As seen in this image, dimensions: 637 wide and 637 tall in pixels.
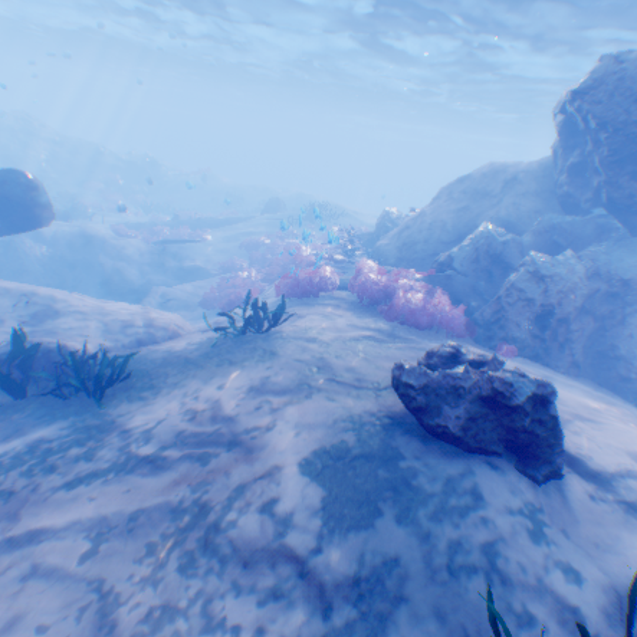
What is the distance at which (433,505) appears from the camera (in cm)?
493

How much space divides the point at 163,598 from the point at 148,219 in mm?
29851

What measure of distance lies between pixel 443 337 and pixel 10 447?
770 centimetres

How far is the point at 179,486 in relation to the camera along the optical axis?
5459mm

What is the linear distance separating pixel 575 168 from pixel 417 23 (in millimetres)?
13988

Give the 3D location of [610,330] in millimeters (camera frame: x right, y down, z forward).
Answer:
(6887, 228, 10744)

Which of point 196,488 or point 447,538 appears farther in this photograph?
point 196,488

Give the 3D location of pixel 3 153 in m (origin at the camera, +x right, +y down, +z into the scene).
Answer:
(-21.41, -11.37, 30.88)

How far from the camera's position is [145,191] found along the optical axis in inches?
1430

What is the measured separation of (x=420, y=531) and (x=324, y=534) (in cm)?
94

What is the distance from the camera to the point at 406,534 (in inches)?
185

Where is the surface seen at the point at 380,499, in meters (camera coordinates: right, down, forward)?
(0.65, 1.85, 4.98)

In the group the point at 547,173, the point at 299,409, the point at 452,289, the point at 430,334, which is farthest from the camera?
the point at 547,173

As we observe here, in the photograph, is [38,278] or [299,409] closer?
[299,409]

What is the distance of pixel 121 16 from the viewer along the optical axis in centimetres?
2907

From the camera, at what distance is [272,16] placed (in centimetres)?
2369

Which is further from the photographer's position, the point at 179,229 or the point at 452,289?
the point at 179,229

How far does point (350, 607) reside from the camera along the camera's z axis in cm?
430

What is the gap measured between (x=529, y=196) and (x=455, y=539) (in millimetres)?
11532

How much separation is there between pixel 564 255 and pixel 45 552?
35.1 feet

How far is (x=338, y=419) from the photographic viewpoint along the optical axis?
5928 millimetres

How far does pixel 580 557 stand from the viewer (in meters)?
4.75

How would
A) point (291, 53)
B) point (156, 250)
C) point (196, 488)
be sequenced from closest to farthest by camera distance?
point (196, 488), point (156, 250), point (291, 53)
